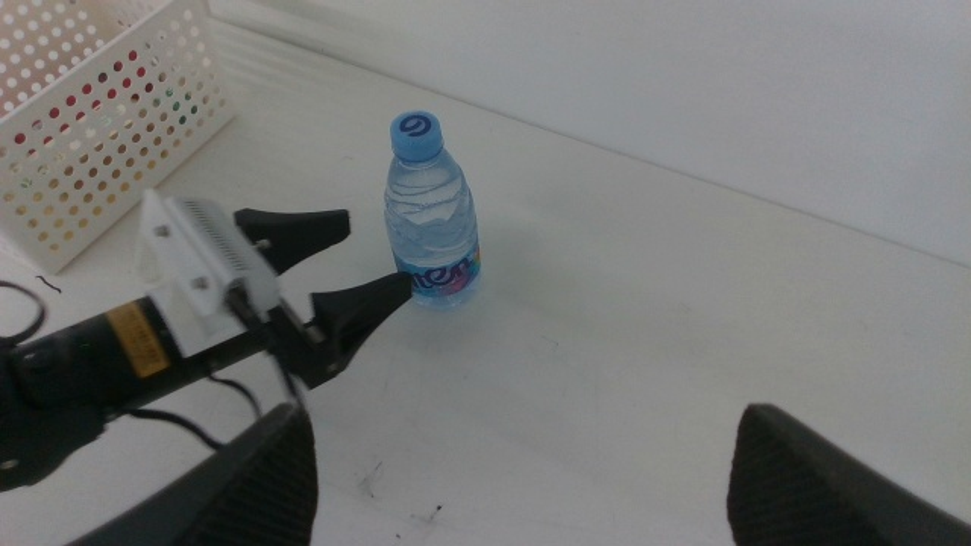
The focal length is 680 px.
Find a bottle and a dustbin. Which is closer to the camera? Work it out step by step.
Bottle: pixel (433, 228), depth ~ 46.9 cm
Dustbin: pixel (91, 105), depth ~ 53.3 cm
Comparison: 46.9 < 53.3
Answer: bottle
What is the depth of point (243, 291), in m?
0.332
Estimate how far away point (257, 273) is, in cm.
33.9
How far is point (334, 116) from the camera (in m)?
0.691
